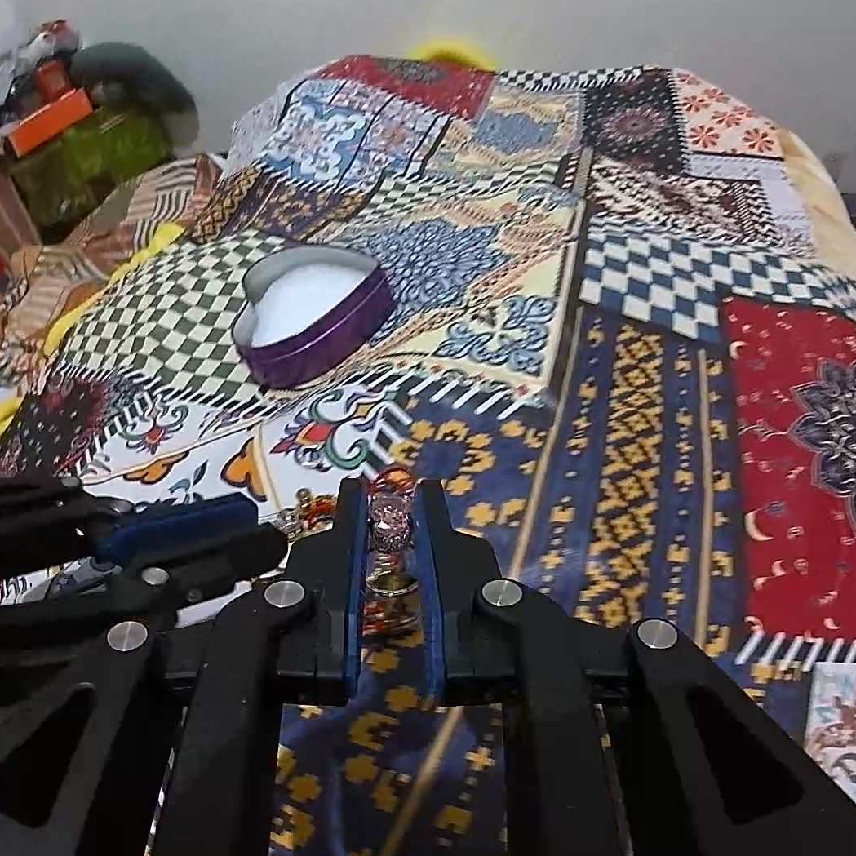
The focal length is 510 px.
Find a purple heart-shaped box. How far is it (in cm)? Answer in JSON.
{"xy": [281, 365], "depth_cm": 28.7}
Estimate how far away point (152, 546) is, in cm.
14.4
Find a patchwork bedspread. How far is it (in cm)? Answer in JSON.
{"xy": [644, 379], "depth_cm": 21.9}
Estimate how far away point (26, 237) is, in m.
1.482
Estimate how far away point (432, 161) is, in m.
0.547
